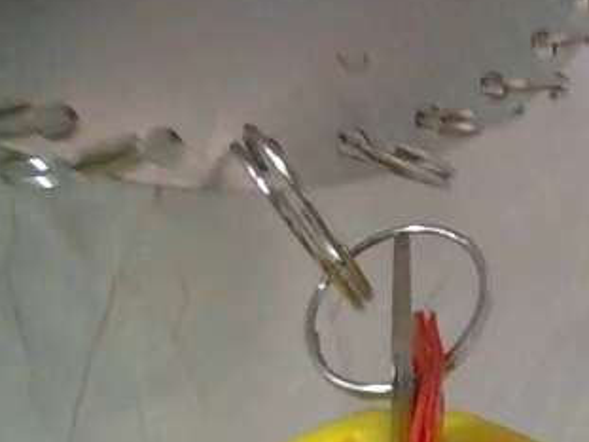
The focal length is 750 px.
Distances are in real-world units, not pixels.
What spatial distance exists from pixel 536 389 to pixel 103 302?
0.302ft

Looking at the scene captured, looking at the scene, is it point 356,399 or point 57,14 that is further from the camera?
point 356,399

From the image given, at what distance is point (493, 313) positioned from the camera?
0.153 meters

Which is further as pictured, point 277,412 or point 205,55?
point 277,412

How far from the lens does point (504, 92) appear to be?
0.460 feet

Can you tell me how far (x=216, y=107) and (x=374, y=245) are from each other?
0.042 metres

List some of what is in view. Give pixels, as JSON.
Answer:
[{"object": "small round wire split ring", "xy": [457, 264]}]

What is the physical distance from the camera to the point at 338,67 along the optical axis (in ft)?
0.427

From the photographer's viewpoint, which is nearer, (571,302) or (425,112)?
(425,112)

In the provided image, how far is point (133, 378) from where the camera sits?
137 mm

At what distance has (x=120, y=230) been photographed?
132 millimetres

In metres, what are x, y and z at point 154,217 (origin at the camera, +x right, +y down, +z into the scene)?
(-0.024, -0.001, 0.133)

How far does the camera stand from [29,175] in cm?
12.7

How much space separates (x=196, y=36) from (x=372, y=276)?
56 millimetres

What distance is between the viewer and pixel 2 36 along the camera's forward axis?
0.362 ft

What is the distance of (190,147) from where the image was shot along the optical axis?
0.389 ft

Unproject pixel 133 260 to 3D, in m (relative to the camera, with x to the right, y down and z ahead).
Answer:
(-0.027, 0.007, 0.133)

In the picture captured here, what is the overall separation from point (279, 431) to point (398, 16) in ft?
0.266
